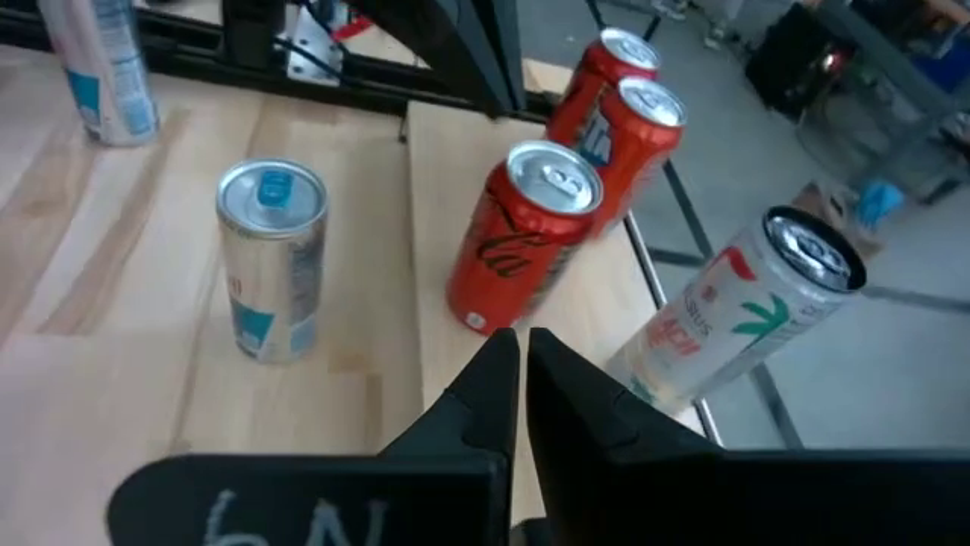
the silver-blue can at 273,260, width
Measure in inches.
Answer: 2 inches.
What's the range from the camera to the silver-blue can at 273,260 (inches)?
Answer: 10 inches.
